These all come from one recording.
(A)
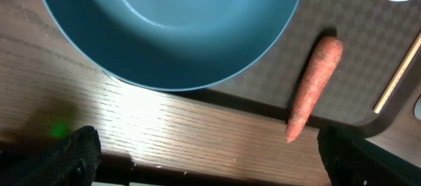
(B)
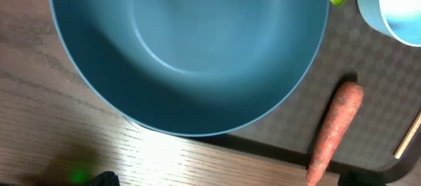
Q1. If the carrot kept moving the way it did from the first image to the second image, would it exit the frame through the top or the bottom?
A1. The bottom.

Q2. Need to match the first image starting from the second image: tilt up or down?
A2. Down.

